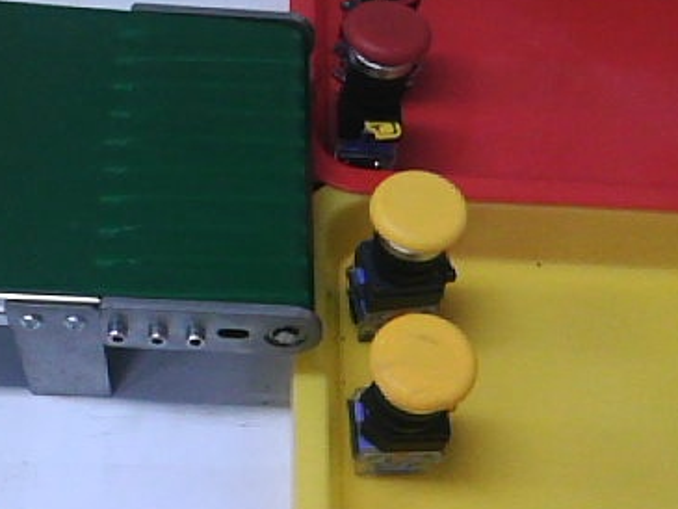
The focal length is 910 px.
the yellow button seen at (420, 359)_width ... 37 mm.
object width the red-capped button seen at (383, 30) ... 37 mm.
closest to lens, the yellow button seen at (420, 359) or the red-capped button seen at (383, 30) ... The yellow button.
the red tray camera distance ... 499 mm.
